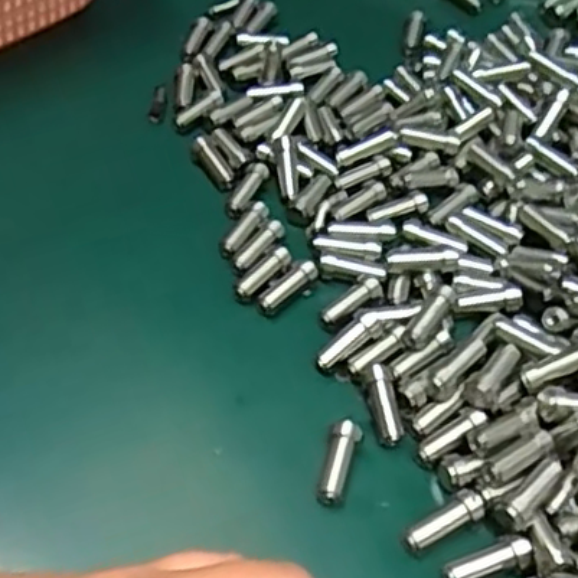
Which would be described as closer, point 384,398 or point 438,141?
point 384,398

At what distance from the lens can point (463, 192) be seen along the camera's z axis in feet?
1.216

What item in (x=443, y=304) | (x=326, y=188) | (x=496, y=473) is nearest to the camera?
(x=496, y=473)

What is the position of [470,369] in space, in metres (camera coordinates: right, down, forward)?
(0.062, 0.028, 0.301)

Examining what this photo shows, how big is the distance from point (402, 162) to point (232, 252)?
92mm

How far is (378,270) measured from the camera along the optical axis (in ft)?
1.116

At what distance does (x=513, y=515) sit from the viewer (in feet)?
0.883

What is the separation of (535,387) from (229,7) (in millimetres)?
264

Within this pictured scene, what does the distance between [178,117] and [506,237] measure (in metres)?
0.159

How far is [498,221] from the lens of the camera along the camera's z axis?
361 millimetres

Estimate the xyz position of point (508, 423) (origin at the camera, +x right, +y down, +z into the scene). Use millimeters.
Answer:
(73, 45, 294)

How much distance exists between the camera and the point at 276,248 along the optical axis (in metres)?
0.343

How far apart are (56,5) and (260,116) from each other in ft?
0.406

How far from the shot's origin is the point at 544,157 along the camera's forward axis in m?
0.377

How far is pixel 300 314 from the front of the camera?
0.332 metres

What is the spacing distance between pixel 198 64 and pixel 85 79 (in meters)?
0.070

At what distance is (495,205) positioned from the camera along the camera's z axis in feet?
1.212

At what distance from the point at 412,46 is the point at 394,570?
273mm

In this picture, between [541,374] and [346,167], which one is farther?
[346,167]

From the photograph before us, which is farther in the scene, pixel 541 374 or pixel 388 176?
pixel 388 176

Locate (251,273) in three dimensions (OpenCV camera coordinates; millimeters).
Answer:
(-15, -6, 336)

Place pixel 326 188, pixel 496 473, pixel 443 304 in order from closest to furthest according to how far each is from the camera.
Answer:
pixel 496 473, pixel 443 304, pixel 326 188

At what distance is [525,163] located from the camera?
37.7 cm
